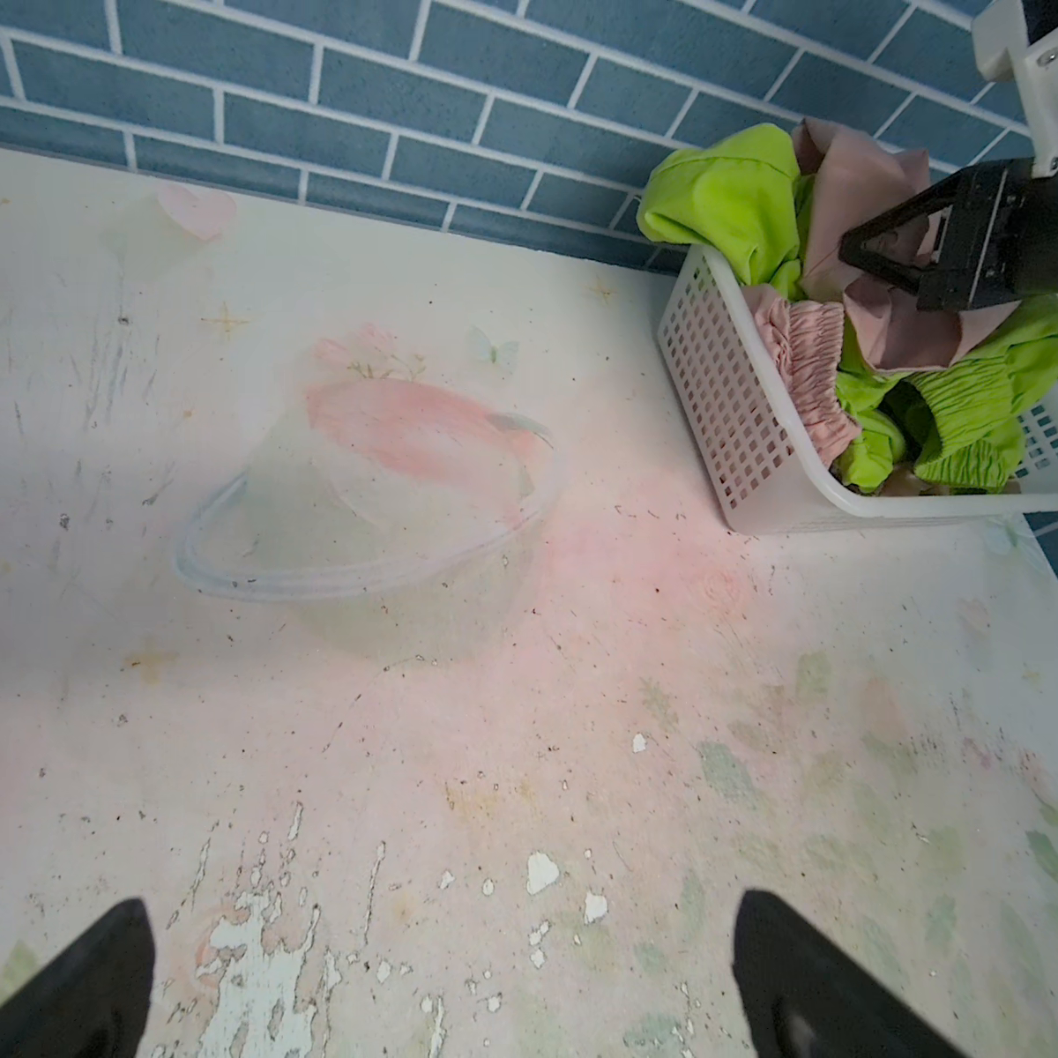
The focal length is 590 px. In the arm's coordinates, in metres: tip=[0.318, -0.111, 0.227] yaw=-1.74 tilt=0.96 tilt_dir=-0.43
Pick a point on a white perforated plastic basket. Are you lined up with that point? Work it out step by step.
White perforated plastic basket: at (778, 490)
Going straight down, the gripper lands at: (280, 897)
Gap right in the image: about 0.303 m
Gap up in the image: about 0.227 m
Image right, in the arm's axes = (cos(yaw), sin(yaw)) = (cos(-1.74), sin(-1.74)) = (-0.168, -0.986)
Image up, in the arm's axes = (-sin(yaw), cos(yaw)) = (0.986, -0.168)
Move = gap right * image right + gap up * image up = 0.303 * (-0.168, -0.986) + 0.227 * (0.986, -0.168) = (0.173, -0.337) m
Target = tip + move = (0.318, -0.111) + (0.173, -0.337) = (0.491, -0.448) m
Distance to move = sqrt(0.173^2 + (-0.337)^2) = 0.379 m
Lined up (within 0.02 m)? 0.379 >= 0.02, so no
